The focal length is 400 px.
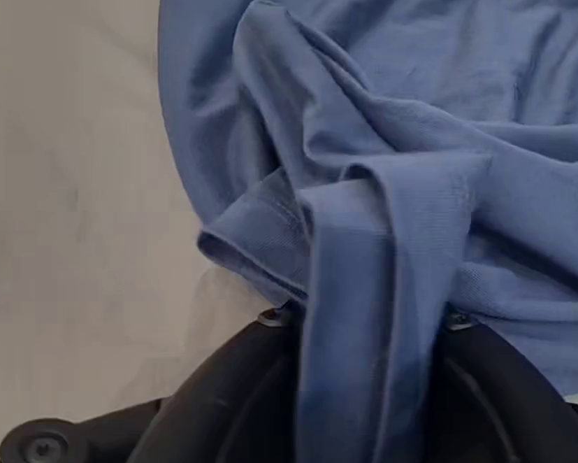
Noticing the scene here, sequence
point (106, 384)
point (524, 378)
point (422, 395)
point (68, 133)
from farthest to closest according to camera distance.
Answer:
1. point (68, 133)
2. point (106, 384)
3. point (422, 395)
4. point (524, 378)

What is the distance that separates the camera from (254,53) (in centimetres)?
15.3

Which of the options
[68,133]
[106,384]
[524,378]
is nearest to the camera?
[524,378]

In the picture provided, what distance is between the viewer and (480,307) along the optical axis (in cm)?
11.7

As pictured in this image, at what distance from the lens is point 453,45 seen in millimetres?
171

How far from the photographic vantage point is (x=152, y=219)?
5.54 inches

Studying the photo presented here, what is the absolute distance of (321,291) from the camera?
0.093 meters

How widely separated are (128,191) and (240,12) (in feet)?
0.329

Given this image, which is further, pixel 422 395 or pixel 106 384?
pixel 106 384

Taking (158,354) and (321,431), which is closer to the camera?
(321,431)

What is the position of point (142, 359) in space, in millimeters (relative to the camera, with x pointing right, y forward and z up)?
(-47, 122, -42)

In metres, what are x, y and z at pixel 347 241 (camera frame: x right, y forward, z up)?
(0.013, 0.092, -0.002)

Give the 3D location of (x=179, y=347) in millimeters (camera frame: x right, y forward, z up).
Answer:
(-35, 124, -38)

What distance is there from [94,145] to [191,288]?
0.242 feet

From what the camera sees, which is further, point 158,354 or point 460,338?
point 158,354

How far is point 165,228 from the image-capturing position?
13.9 centimetres

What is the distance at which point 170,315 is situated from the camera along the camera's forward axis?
0.418 feet

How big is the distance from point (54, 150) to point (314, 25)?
13.0 centimetres

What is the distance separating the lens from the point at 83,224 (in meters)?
0.138

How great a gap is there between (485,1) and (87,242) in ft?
0.799

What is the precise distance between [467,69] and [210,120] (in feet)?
0.396

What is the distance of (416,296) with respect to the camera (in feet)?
0.296

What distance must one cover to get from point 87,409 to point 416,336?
0.333 ft
